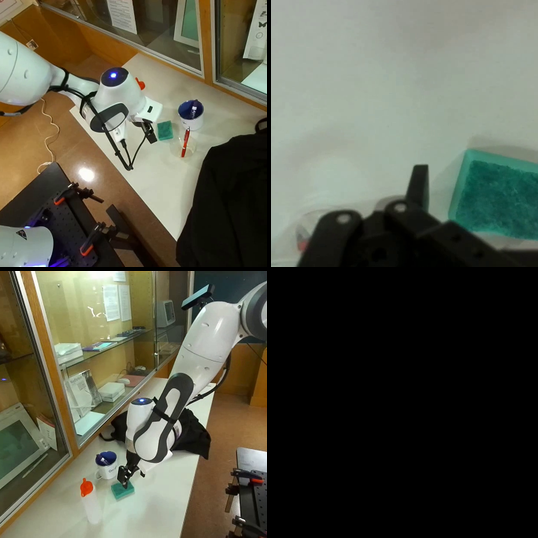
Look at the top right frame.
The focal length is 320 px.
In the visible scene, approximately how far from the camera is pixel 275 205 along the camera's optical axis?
24.1 centimetres

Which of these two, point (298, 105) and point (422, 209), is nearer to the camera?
point (422, 209)

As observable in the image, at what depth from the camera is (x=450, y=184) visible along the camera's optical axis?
0.785 feet

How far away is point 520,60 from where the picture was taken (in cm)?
20.6

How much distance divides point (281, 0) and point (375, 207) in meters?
0.15

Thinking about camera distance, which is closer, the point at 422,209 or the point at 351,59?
the point at 422,209

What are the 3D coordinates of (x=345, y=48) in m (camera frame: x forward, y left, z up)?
(0.203, 0.035, 0.052)

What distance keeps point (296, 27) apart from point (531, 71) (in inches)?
5.94

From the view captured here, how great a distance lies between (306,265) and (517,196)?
172mm

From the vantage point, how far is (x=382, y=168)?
233 millimetres

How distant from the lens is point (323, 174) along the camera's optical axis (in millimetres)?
233

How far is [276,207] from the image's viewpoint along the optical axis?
241 millimetres

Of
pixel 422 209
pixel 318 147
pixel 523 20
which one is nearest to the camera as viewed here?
pixel 422 209

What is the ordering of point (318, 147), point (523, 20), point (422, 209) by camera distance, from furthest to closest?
1. point (318, 147)
2. point (523, 20)
3. point (422, 209)

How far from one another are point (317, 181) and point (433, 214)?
90 millimetres

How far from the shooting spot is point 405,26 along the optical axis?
0.652 ft

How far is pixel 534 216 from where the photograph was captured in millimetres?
228

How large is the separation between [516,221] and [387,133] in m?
0.12

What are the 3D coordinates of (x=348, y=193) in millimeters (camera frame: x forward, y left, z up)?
(239, 40, -44)

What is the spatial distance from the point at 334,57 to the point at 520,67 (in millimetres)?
121

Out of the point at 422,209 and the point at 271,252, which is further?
the point at 271,252

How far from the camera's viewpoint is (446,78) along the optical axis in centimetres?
21.0

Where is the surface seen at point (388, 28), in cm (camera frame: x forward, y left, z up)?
(19.9, 0.9, 6.4)
